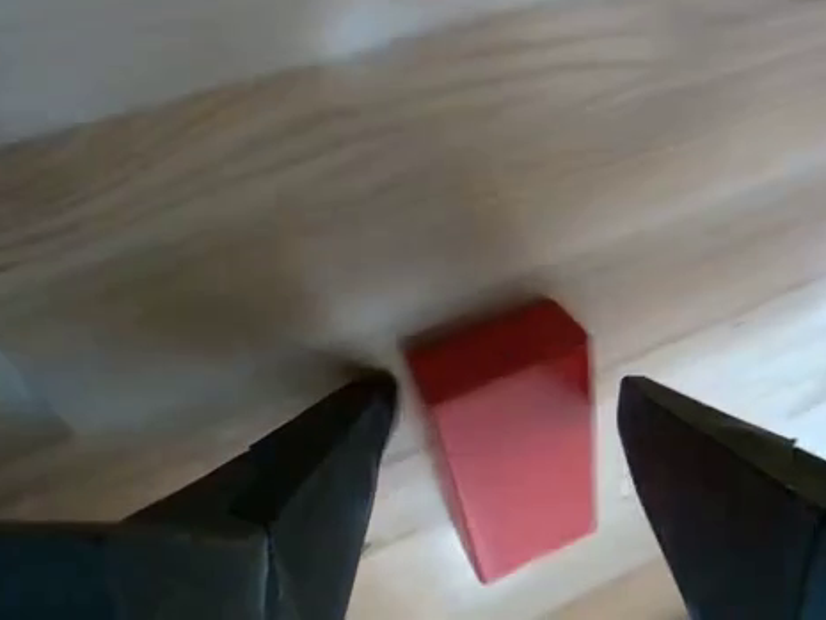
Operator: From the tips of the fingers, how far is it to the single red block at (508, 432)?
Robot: 0.6 centimetres
